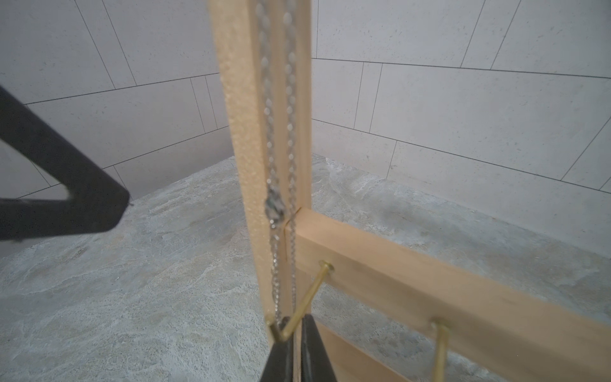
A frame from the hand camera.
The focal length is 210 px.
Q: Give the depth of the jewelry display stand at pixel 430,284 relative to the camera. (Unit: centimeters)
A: 6.7 centimeters
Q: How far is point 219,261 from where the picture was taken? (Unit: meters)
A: 0.310 meters
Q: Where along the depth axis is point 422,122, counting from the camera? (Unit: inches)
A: 15.3 inches
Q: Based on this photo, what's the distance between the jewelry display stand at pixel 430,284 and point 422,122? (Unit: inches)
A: 16.0 inches
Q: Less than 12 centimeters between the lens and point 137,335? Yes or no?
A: no
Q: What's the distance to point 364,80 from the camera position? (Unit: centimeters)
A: 42.6 centimeters
